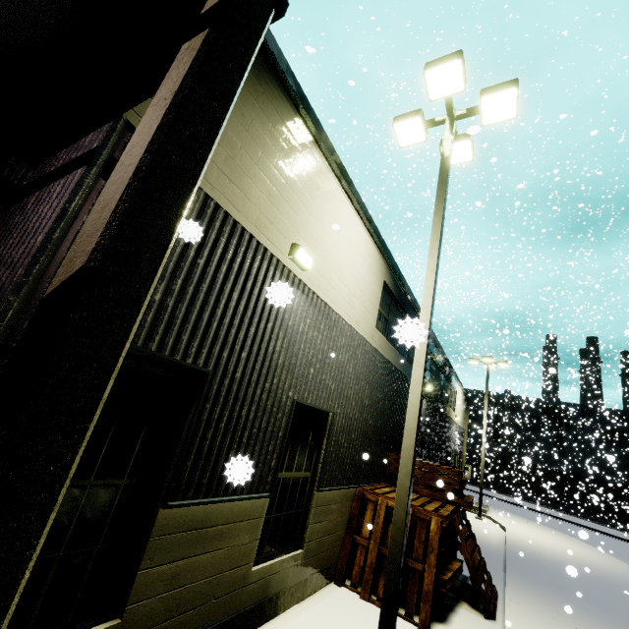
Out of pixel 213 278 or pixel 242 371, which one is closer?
pixel 213 278

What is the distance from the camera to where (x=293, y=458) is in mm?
5742

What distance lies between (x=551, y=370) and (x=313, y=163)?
6.45 metres

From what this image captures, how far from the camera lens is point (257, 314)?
182 inches

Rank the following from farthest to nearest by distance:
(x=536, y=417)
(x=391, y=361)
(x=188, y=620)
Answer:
(x=536, y=417), (x=391, y=361), (x=188, y=620)

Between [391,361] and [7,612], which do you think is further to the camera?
[391,361]

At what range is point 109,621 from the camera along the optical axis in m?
3.06

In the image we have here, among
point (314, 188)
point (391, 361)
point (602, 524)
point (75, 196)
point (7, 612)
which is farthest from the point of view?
point (602, 524)

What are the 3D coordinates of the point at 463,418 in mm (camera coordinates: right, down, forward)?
(11806, 8222, 24938)

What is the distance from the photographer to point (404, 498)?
4398 mm

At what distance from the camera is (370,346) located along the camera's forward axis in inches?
326

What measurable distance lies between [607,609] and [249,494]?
36.8 feet

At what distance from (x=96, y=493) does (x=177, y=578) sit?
60.1 inches

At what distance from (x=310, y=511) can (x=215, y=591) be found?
2.31m

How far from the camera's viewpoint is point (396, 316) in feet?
34.7

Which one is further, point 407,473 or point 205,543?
point 407,473

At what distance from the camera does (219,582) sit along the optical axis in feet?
13.6

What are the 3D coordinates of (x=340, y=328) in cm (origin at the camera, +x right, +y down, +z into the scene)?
(57, 31, 685)

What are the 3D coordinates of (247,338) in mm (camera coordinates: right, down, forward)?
(-954, 341, 4457)

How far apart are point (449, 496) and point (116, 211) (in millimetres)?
9857

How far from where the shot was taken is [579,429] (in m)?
50.6

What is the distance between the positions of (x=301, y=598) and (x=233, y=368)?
191 inches

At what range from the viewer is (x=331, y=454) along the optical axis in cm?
666
